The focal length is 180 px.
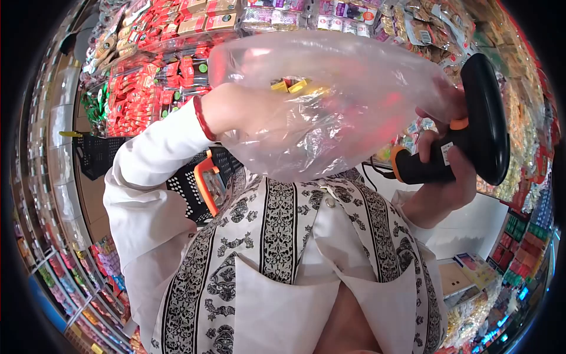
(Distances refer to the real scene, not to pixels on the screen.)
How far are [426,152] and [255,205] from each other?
0.613 feet

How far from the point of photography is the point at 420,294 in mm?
145

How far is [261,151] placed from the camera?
183 millimetres

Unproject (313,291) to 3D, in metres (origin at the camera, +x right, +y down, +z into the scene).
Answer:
(0.021, 0.090, 0.133)

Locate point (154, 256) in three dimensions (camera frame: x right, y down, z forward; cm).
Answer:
(-14.3, 7.7, 14.4)

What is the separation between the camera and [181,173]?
1.041 meters

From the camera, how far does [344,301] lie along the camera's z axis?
0.456 feet

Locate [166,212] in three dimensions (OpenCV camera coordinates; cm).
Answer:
(-14.6, 3.3, 17.9)

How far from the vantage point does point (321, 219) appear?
7.58 inches

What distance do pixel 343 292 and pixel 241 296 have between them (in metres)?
0.096

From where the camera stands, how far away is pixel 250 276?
14.7 cm

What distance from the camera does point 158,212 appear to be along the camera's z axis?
0.550 feet

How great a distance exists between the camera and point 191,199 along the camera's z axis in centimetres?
106.7

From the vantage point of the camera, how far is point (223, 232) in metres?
0.184

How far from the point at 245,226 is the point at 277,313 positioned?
0.314 feet
